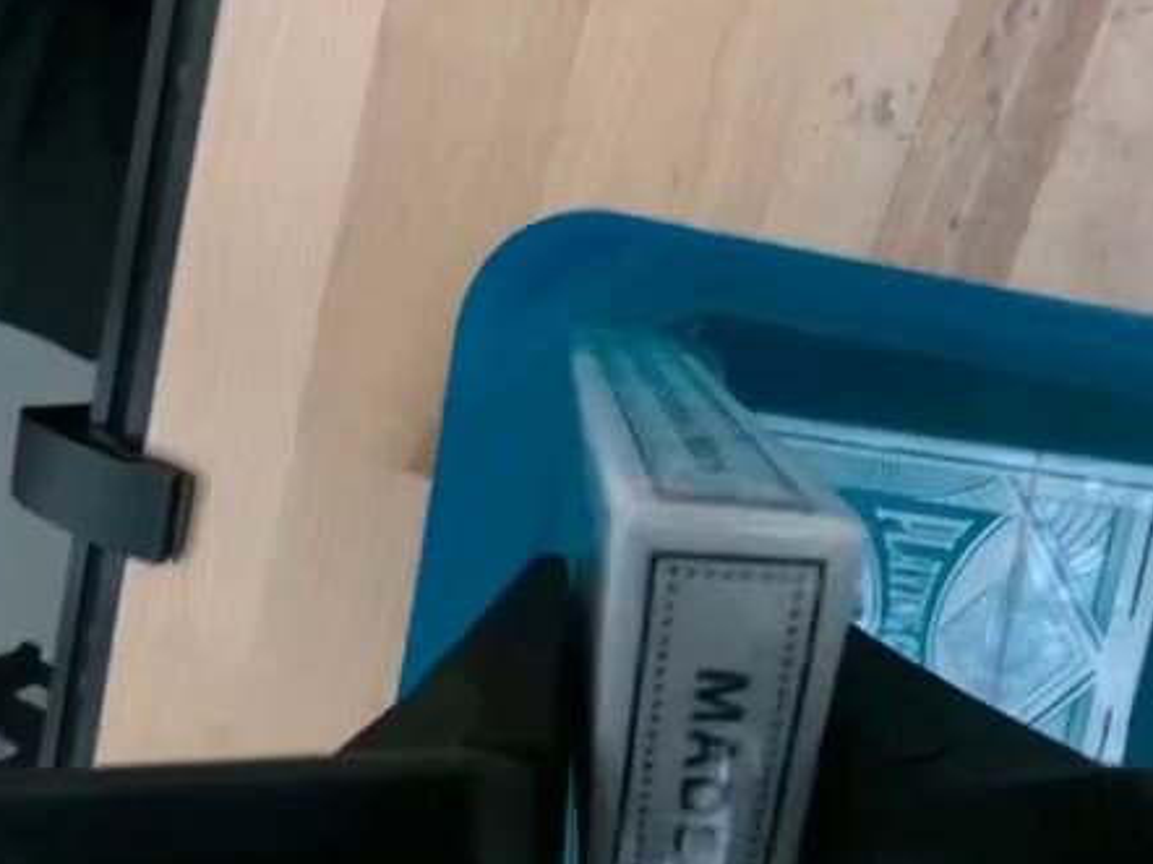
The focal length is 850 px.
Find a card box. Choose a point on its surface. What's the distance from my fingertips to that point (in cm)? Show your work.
Where the fingertips would meet: pixel (654, 592), depth ~ 10.9 cm
Card box: pixel (713, 664), depth ~ 6.6 cm
Ahead = object depth - fingertip depth = 6.6 - 10.9 = -4.3 cm
Right of the fingertips ~ 0.1 cm
Down from the fingertips ~ -0.2 cm
Straight-line distance = sqrt(ahead**2 + right**2 + down**2) = sqrt((-4.3)**2 + 0.1**2 + (-0.2)**2) = 4.3 cm
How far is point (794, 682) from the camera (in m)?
0.07
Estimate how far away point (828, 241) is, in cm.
15.4
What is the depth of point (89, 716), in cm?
22.4
